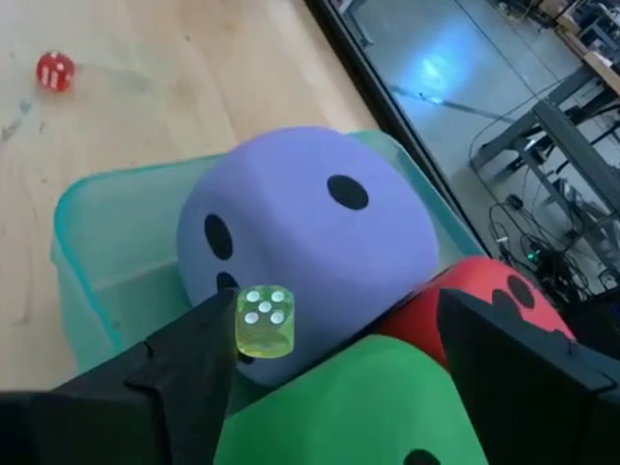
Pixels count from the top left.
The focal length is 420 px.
Input: At what distance from the camera does the green die near (x=333, y=407) appear, in cm? Answer in JSON.
Output: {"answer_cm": 11.5}
Input: Of the purple die near (x=296, y=233) and the tiny yellow-green die near (x=265, y=320), is the latter farther from the camera? Answer in JSON.
Output: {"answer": false}
Input: Along the viewing direction, how far away is the point at (x=514, y=207), in cm? Answer in JSON.
Output: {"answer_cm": 243.7}
